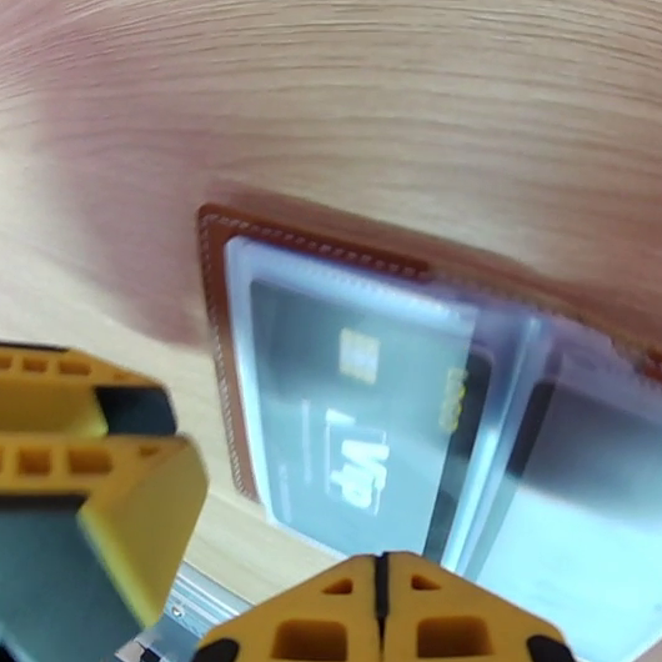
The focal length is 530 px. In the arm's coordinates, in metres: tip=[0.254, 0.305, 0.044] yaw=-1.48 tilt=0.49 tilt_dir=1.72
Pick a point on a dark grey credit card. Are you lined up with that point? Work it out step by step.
Dark grey credit card: at (370, 399)
Where the gripper would land: (446, 478)
Error right in the picture ≈ -0.020 m
Error up in the picture ≈ 0.016 m
Picture right, in the arm's axes = (cos(yaw), sin(yaw)) = (cos(-1.48), sin(-1.48)) = (0.091, -0.996)
Picture up, in the arm's axes = (-sin(yaw), cos(yaw)) = (0.996, 0.091)
Move = error right × picture right + error up × picture up = -0.020 × (0.091, -0.996) + 0.016 × (0.996, 0.091) = (0.014, 0.021) m
Goal = tip + move = (0.254, 0.305) + (0.014, 0.021) = (0.268, 0.326) m
Distance to move = √(0.014² + 0.021²) = 0.025 m
Lined up (within 0.02 m)? 0.025 ≥ 0.02, so no
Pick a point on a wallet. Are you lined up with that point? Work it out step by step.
Wallet: at (415, 395)
Where the gripper would land: (446, 478)
Error right in the picture ≈ -0.009 m
Error up in the picture ≈ 0.021 m
Picture right, in the arm's axes = (cos(yaw), sin(yaw)) = (cos(-1.48), sin(-1.48)) = (0.091, -0.996)
Picture up, in the arm's axes = (-sin(yaw), cos(yaw)) = (0.996, 0.091)
Move = error right × picture right + error up × picture up = -0.009 × (0.091, -0.996) + 0.021 × (0.996, 0.091) = (0.020, 0.011) m
Goal = tip + move = (0.254, 0.305) + (0.020, 0.011) = (0.274, 0.316) m
Distance to move = √(0.020² + 0.011²) = 0.023 m
Lined up (within 0.02 m)? 0.023 ≥ 0.02, so no
